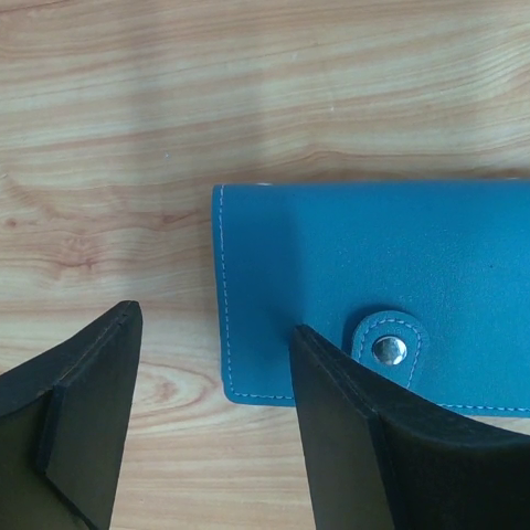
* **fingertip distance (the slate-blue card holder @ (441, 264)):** 3 inches
